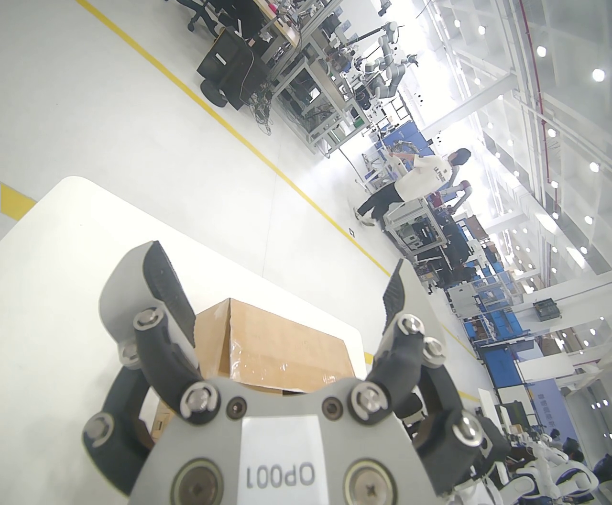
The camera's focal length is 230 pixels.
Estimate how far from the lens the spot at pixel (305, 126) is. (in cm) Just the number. 362.4
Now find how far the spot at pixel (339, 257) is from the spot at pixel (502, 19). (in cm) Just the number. 608.0
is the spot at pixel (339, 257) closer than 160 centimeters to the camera No.
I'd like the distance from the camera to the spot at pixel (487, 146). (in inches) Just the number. 245.2
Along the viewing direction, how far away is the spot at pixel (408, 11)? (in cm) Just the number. 449.5
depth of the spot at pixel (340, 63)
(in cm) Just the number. 313.6
